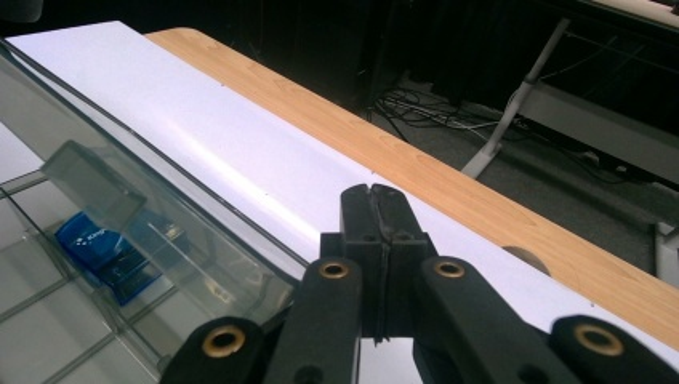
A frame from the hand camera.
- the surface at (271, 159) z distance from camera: 0.3m
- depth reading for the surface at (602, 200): 1.5m
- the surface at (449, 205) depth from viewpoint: 0.3m
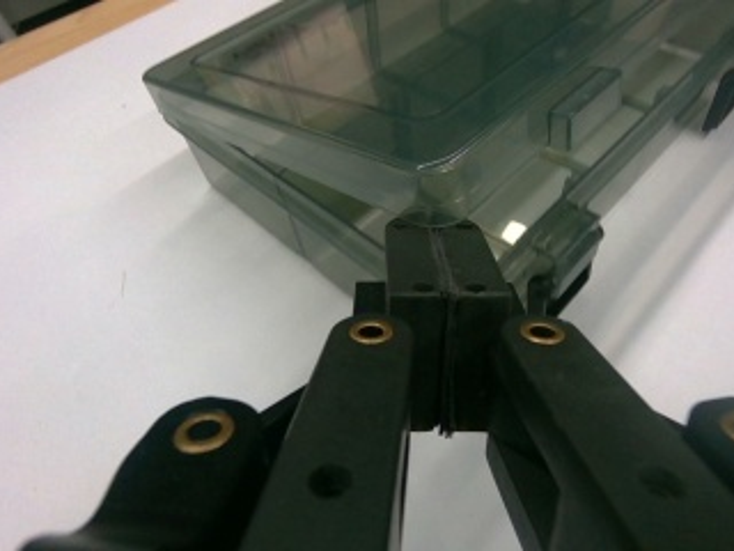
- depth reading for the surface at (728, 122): 0.2m
